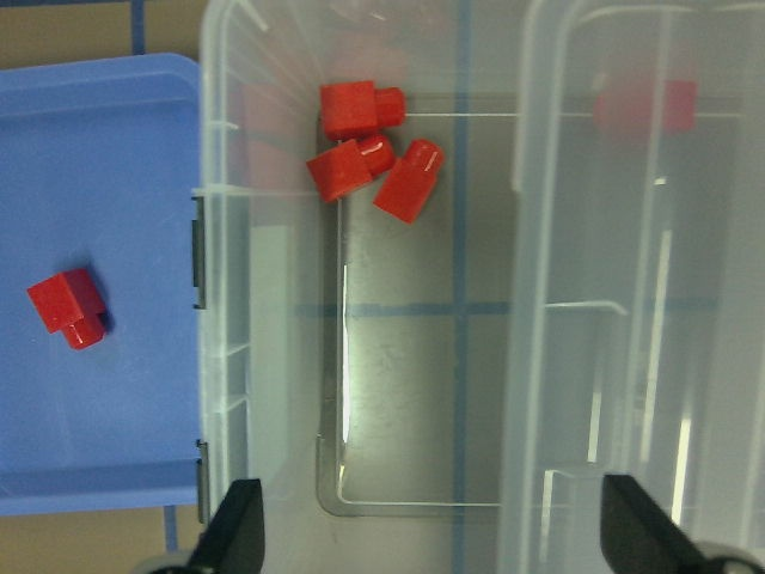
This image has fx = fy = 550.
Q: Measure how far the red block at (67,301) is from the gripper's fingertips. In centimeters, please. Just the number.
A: 35.0
